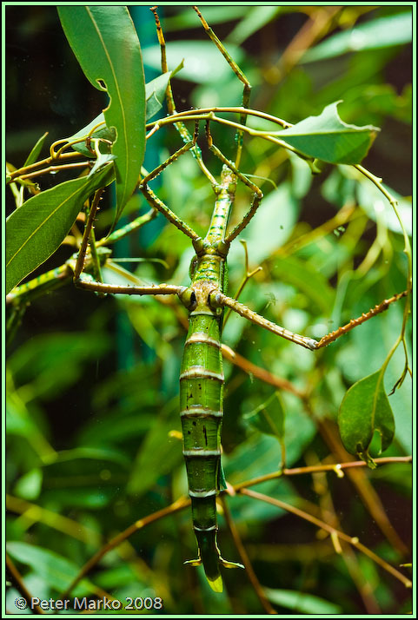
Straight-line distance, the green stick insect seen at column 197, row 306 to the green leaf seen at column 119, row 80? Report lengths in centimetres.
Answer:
10.0 centimetres
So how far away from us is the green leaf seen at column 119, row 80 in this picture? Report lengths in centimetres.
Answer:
30.1 centimetres
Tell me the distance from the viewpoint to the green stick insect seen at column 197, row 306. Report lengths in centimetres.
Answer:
33.7 centimetres
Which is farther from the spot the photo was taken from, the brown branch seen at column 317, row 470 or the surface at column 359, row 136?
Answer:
The brown branch seen at column 317, row 470
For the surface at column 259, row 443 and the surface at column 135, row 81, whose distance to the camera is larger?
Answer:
The surface at column 259, row 443
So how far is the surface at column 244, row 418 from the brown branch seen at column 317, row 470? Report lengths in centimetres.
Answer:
4.6 centimetres
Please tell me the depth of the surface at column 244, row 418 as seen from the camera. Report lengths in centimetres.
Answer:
41.0 centimetres
